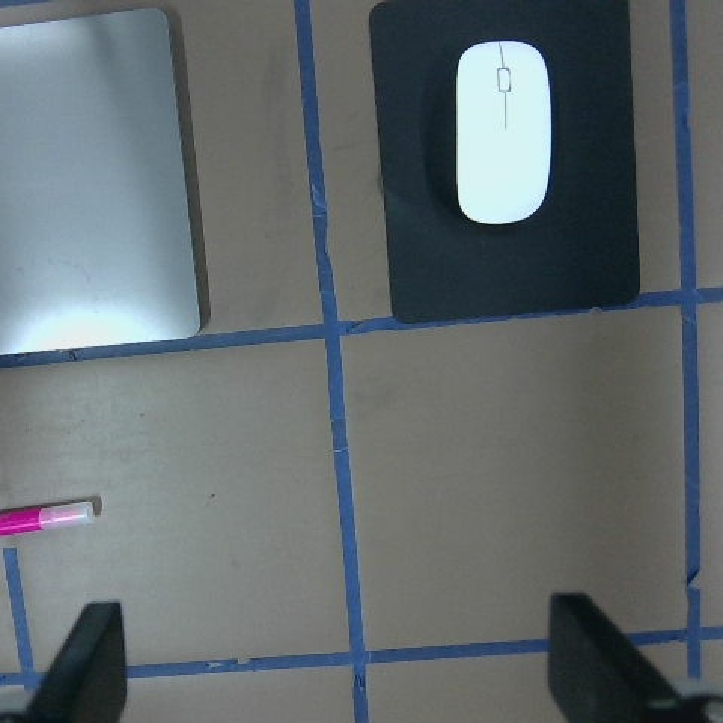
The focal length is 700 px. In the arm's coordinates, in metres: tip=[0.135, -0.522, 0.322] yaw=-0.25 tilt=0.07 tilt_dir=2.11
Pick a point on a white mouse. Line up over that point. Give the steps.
White mouse: at (503, 94)
Where the gripper would land: (323, 414)
Error right in the image ≈ 0.116 m
Error up in the image ≈ 0.203 m
Image right, in the arm's axes = (cos(yaw), sin(yaw)) = (cos(-0.25), sin(-0.25)) = (0.969, -0.247)
Image up, in the arm's axes = (-sin(yaw), cos(yaw)) = (0.247, 0.969)
Move = error right * image right + error up * image up = 0.116 * (0.969, -0.247) + 0.203 * (0.247, 0.969) = (0.163, 0.168) m
New position = tip + move = (0.135, -0.522) + (0.163, 0.168) = (0.298, -0.354) m
Distance to move = sqrt(0.163^2 + 0.168^2) = 0.234 m
Lined up before moving (within 0.02 m)? 0.234 >= 0.02, so no
